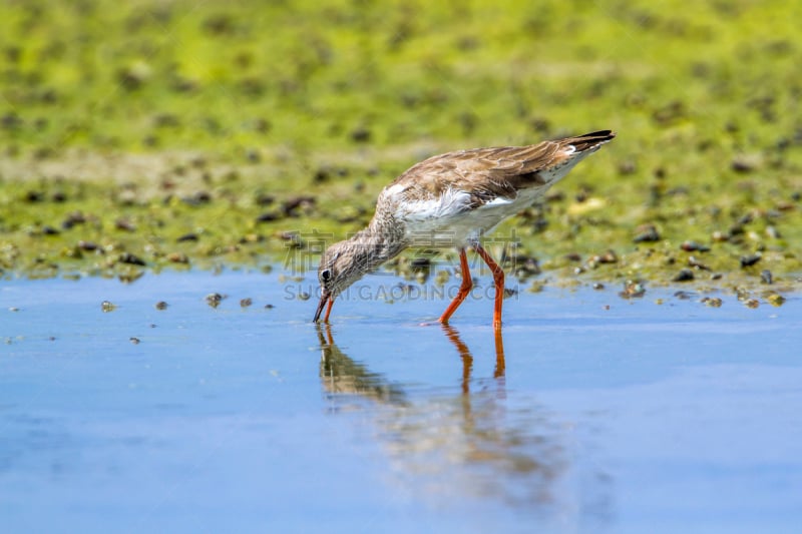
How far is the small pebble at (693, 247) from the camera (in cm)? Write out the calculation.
Edge pixels: (680, 247), (709, 248)
True span ≈ 34.7 cm
Span in pixels = √((709 - 680)² + (248 - 247)²) = 29 px
Focal length ≈ 1130 px
Distance = focal length × true span / span in pixels = 1130 × 34.7 / 29 = 1352.1 cm
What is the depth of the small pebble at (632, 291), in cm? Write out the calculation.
Edge pixels: (620, 292), (645, 291)
True span ≈ 26.5 cm
Span in pixels = √((645 - 620)² + (292 - 291)²) = 25 px
Distance = focal length × true span / span in pixels = 1130 × 26.5 / 25 = 1197.8 cm
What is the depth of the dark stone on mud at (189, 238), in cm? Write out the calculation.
Edge pixels: (176, 238), (199, 237)
True span ≈ 29.7 cm
Span in pixels = √((199 - 176)² + (238 - 237)²) = 23 px
Distance = focal length × true span / span in pixels = 1130 × 29.7 / 23 = 1459.2 cm
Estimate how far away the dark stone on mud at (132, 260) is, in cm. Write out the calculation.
Edge pixels: (117, 259), (146, 263)
True span ≈ 35.2 cm
Span in pixels = √((146 - 117)² + (263 - 259)²) = 29 px
Distance = focal length × true span / span in pixels = 1130 × 35.2 / 29 = 1371.6 cm
